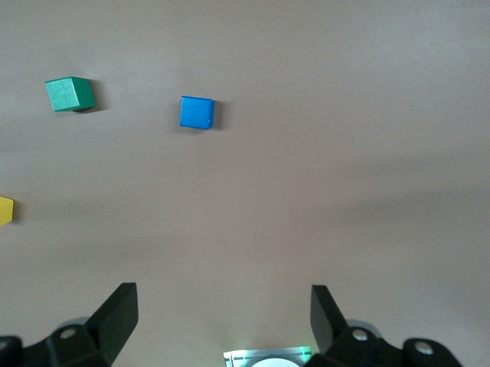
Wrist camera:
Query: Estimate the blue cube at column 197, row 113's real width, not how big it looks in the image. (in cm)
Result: 5.5 centimetres.
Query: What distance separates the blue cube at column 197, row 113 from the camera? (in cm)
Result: 48.8 centimetres.
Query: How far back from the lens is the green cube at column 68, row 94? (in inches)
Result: 19.1 inches.
